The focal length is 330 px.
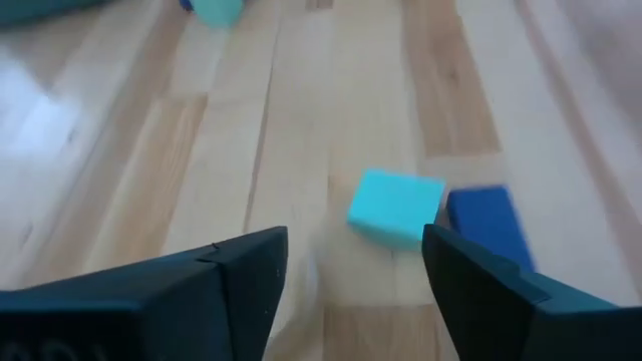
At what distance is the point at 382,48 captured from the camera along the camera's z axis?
222 millimetres

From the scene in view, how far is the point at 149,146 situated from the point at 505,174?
0.689 ft

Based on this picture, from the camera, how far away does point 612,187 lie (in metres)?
0.144

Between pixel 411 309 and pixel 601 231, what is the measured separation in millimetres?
87

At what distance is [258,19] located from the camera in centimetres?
26.8

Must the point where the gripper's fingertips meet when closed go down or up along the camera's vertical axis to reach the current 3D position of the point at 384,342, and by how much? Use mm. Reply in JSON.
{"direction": "down", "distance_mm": 44}

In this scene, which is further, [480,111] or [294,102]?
[294,102]

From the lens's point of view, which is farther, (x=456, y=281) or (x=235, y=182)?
(x=235, y=182)

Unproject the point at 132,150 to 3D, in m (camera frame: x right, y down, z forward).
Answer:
(-0.126, -0.022, 0.213)

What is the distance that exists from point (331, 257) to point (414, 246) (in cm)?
3.9

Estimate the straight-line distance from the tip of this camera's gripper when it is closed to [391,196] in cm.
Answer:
4.0

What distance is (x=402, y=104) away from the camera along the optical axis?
192 mm

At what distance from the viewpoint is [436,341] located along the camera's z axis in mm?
125

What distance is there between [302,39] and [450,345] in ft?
0.715

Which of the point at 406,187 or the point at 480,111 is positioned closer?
the point at 406,187

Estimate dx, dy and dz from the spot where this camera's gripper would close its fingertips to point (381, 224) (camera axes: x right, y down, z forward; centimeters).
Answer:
(1.4, -0.2, 2.5)

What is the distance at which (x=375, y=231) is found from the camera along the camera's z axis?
0.138m

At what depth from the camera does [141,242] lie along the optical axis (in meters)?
0.174

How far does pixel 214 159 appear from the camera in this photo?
19.6cm

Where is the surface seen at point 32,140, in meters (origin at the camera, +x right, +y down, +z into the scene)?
(-0.216, -0.032, 0.238)

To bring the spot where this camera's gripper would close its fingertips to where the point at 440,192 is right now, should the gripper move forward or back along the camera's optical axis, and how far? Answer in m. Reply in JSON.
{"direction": "forward", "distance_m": 0.028}

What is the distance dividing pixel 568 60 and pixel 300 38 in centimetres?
17.4

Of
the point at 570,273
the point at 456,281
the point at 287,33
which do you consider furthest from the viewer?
the point at 287,33

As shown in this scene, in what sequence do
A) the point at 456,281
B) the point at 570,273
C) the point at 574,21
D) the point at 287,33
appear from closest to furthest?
the point at 456,281 → the point at 570,273 → the point at 574,21 → the point at 287,33

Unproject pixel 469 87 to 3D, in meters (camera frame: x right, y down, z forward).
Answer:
(0.085, -0.056, 0.190)

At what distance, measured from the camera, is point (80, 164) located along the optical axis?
0.704 feet
